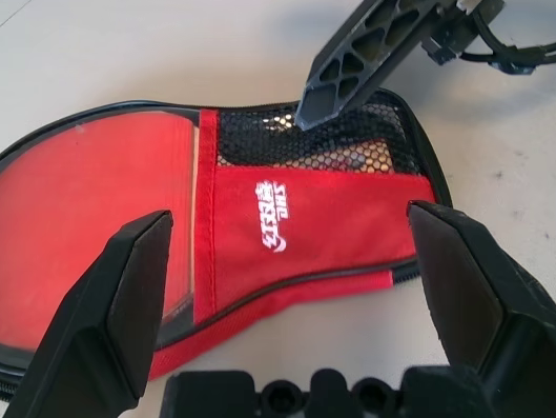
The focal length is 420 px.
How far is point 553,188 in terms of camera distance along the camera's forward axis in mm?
207

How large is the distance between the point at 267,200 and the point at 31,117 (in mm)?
204

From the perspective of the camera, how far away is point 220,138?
231 mm

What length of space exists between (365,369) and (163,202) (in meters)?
0.125

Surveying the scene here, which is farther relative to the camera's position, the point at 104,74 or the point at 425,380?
the point at 104,74

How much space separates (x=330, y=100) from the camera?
0.204 m

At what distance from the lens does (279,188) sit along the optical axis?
204 millimetres

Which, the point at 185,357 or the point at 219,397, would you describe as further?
the point at 185,357

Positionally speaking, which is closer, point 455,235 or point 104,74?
point 455,235

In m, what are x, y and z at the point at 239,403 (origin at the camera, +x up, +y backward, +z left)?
(-0.028, -0.060, 0.006)

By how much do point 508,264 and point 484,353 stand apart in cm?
1.8

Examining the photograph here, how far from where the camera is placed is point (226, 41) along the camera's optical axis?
308mm

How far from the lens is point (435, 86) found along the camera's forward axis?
0.255 m

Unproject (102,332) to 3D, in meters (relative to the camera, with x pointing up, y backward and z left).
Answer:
(-0.022, -0.074, 0.032)

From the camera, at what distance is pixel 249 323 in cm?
18.4

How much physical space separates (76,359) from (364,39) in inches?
6.90

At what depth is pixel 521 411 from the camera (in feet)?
0.245

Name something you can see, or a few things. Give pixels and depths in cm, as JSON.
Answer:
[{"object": "case", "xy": [320, 219], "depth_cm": 19.5}]
